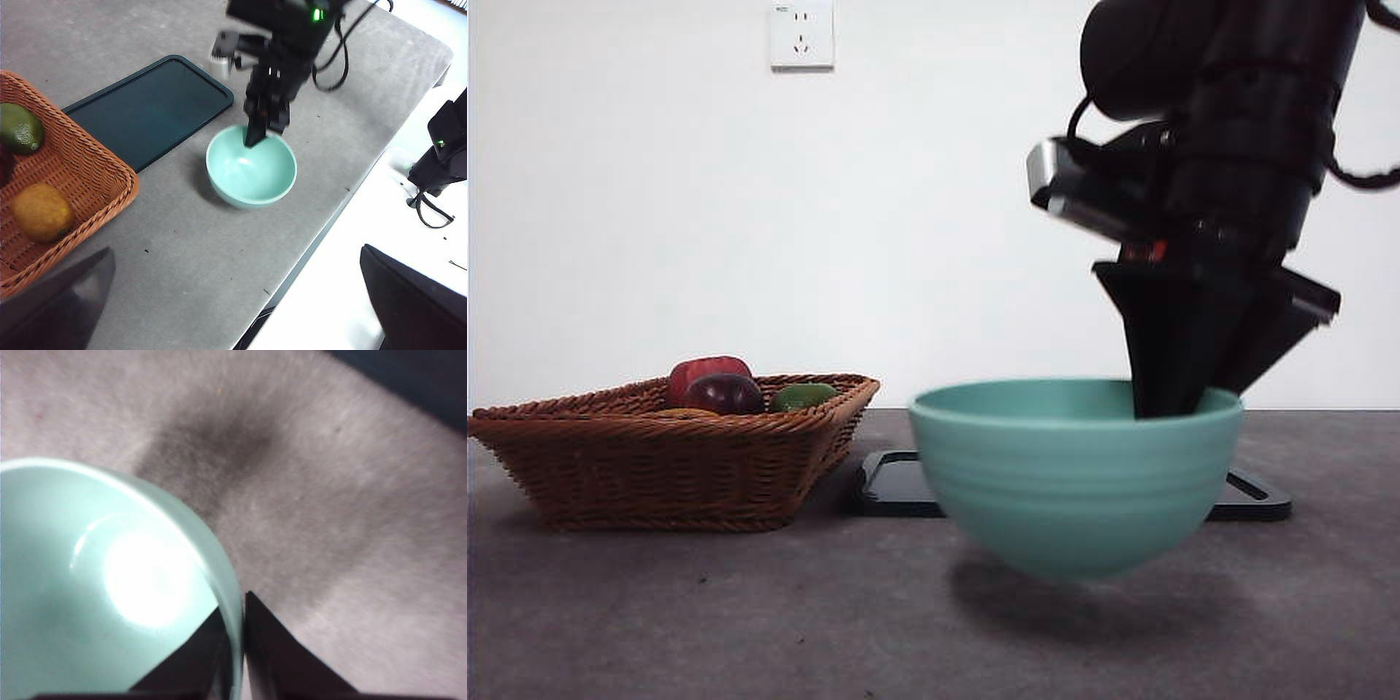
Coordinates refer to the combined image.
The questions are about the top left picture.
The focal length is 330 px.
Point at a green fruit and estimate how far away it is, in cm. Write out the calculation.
Location: (18, 127)
Edges: (22, 106), (22, 155)
Size in the image = 155 - 106 = 49 px
Real size: about 6.4 cm
Distance from the camera = focal length * real size / size in the image = 330 * 6.4 / 49 = 43.1 cm
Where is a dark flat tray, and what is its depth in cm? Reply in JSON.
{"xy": [146, 106], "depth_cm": 55.4}
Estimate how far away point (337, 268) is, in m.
0.449
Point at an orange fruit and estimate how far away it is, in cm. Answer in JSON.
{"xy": [42, 212], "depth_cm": 36.5}
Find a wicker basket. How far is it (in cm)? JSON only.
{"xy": [81, 171], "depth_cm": 44.3}
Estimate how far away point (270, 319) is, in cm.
39.8
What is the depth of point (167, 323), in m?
0.374
